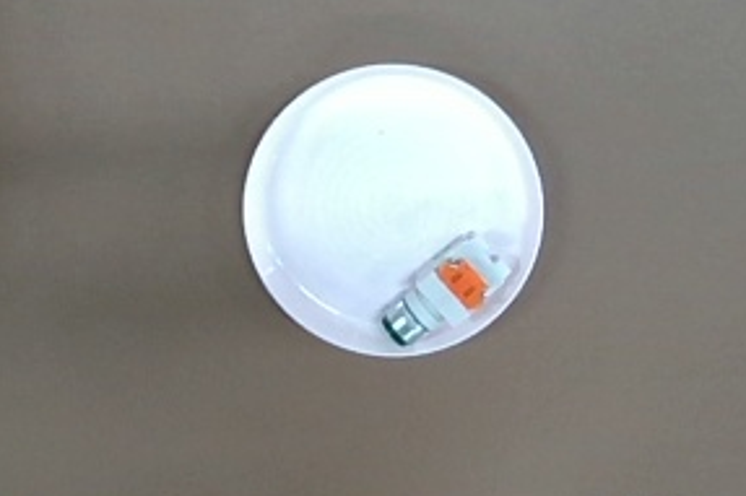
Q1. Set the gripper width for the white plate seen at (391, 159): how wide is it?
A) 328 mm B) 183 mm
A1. B) 183 mm

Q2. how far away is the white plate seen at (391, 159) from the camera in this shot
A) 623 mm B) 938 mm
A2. A) 623 mm

